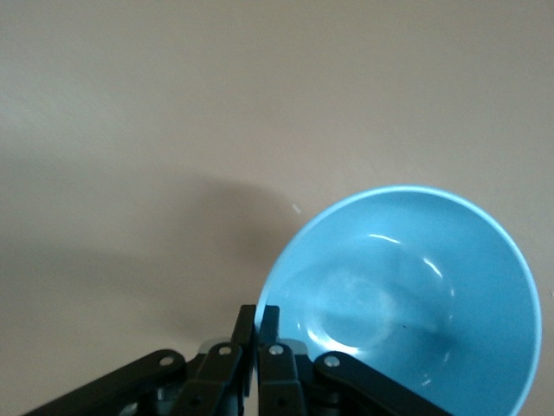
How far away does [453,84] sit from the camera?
11.71 inches

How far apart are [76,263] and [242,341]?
184 millimetres

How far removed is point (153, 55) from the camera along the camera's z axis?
9.80 inches

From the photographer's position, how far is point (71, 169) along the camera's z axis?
24.4cm

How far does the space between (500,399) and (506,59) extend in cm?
29.5

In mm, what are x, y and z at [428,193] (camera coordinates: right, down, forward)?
(64, -8, 143)

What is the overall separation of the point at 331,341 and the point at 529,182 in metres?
0.271

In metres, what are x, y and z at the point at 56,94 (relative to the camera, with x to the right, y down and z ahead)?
(-0.160, -0.084, 0.239)

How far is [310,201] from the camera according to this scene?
0.281 metres

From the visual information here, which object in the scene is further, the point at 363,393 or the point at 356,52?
the point at 356,52

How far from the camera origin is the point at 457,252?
6.43 inches

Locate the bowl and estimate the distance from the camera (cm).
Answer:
[407, 295], 18.2 cm

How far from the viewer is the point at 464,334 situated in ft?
0.553

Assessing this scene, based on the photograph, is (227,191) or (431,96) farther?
(431,96)

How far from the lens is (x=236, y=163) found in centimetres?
26.7

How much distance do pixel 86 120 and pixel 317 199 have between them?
0.186 meters

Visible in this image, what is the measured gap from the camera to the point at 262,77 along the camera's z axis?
26.6 cm

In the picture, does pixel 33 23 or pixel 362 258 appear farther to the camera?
pixel 33 23
